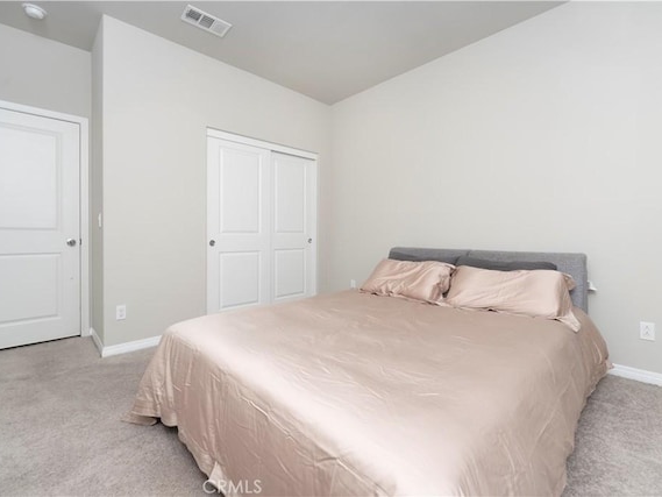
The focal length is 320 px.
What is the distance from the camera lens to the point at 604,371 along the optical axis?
1950 millimetres

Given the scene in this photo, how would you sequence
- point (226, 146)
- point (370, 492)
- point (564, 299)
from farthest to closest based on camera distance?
point (226, 146) > point (564, 299) > point (370, 492)

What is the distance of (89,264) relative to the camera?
3.02 m

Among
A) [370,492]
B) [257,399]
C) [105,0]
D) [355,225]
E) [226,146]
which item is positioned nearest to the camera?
[370,492]

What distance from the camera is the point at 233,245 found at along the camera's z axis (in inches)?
132

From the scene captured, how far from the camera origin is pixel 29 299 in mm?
2734

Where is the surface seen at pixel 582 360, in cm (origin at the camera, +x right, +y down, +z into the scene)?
(127, 57, 164)

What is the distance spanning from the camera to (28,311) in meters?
2.73

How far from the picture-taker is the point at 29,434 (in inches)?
60.8

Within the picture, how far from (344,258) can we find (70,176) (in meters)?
2.85

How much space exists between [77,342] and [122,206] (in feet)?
4.32

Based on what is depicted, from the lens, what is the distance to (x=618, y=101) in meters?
2.15

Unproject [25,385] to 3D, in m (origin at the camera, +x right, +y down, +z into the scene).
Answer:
(-1.93, 0.86, 2.02)

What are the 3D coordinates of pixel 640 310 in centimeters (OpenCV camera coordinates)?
(203, 40, 212)

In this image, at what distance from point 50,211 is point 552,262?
407 cm

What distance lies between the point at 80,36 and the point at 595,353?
442 cm

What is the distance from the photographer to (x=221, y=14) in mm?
2466

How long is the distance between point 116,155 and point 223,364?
2.19 metres

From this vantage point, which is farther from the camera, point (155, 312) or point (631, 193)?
point (155, 312)

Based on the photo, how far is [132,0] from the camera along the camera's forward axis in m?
2.30

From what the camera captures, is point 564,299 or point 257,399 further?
point 564,299

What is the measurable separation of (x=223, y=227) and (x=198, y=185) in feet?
1.56

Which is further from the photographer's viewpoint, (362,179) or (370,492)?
(362,179)
